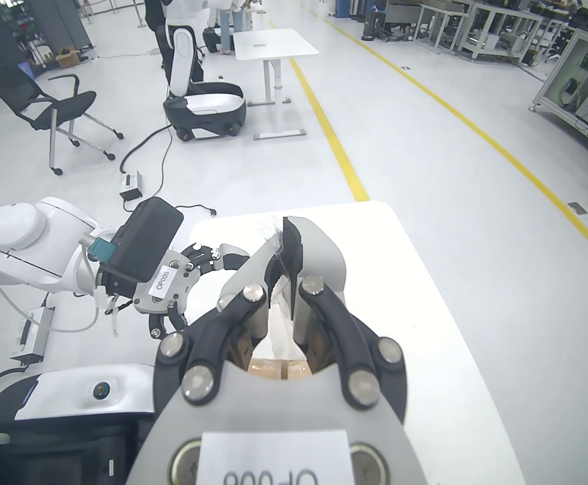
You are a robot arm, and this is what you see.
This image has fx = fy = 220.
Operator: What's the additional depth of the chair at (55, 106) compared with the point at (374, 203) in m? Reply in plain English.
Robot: The offset in depth of the chair at (55, 106) relative to the point at (374, 203) is 0.85 m.
